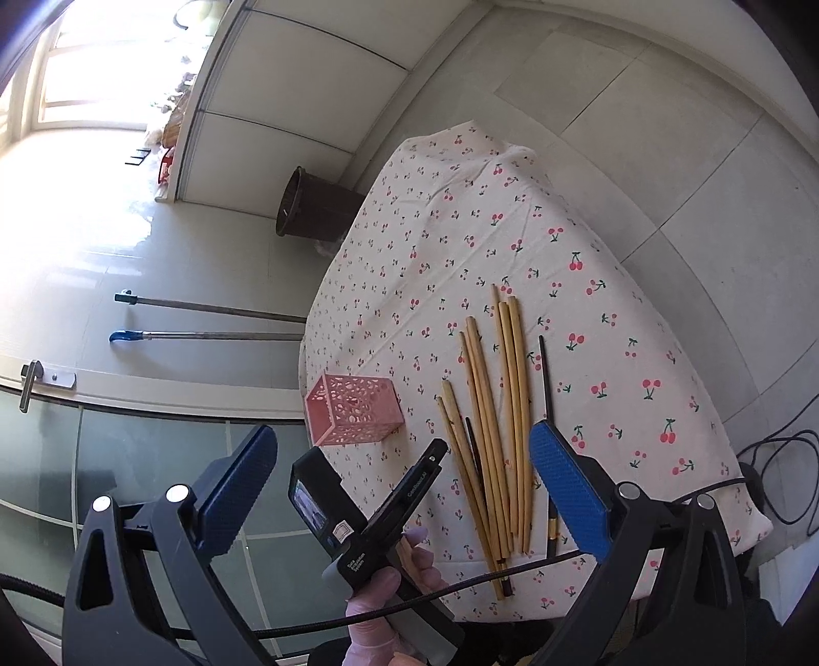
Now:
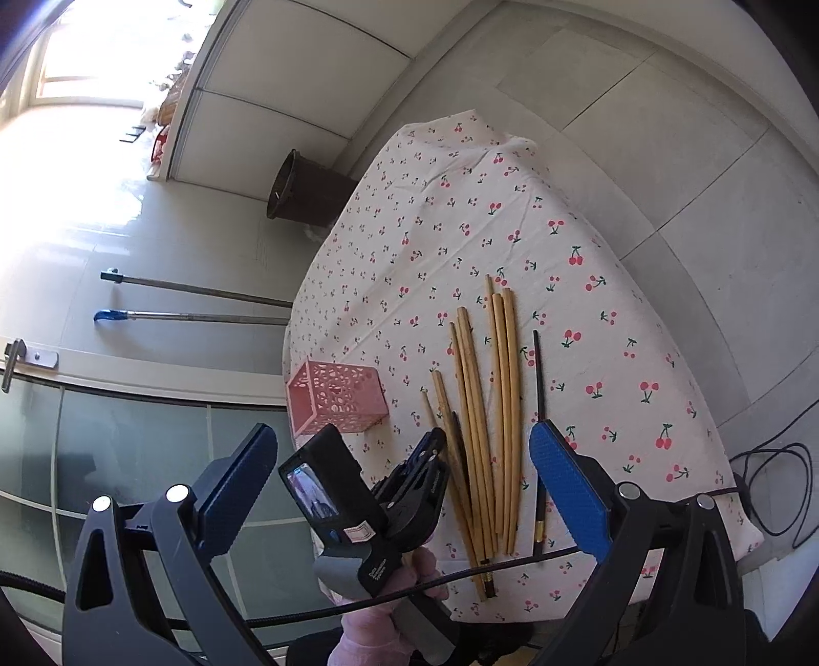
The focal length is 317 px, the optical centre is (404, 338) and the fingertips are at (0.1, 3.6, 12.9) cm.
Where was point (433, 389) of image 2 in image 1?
[445, 396]
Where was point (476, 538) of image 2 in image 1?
[492, 538]
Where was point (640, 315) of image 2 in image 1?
[640, 315]
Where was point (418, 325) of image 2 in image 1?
[430, 336]
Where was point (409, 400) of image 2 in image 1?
[424, 408]
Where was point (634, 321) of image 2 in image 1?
[635, 322]
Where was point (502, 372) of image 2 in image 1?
[511, 377]
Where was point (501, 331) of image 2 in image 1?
[508, 338]
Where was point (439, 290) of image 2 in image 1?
[448, 301]
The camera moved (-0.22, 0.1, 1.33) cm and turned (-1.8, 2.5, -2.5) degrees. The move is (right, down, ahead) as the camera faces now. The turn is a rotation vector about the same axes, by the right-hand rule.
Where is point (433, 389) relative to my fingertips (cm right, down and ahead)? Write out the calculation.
Same point in image 1: (445, 396)
Lens distortion: small
Corrected for the turn = (445, 396) rotated by (1.8, -2.5, 2.5) degrees = (429, 387)
Disparity in x = 429 − 433 = -4 px, too small to triangulate
Estimated depth ≈ 32.9 cm
Right of the camera = (x − centre x) × depth ÷ focal length = (433 − 404) × 32.9 ÷ 317 = 3.0 cm
Down from the camera = (y − centre y) × depth ÷ focal length = (389 − 338) × 32.9 ÷ 317 = 5.3 cm
Offset = (right, down, depth) − fingertips = (3.0, 5.3, 32.9) − (0.1, 3.6, 12.9) = (2.9, 1.7, 20.0) cm
Would closing now pinch that exact spot? no
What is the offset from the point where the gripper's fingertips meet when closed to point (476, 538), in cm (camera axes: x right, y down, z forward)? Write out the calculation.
Same point in image 1: (492, 538)
Lens distortion: too large to triangulate
Estimated depth ≈ 24.7 cm
Right of the camera ≈ 6.8 cm
Down from the camera ≈ 18.6 cm
Offset = (right, down, depth) − fingertips = (6.8, 18.6, 24.7) − (0.1, 3.6, 12.9) = (6.7, 15.0, 11.8) cm
Would closing now pinch that exact spot? no
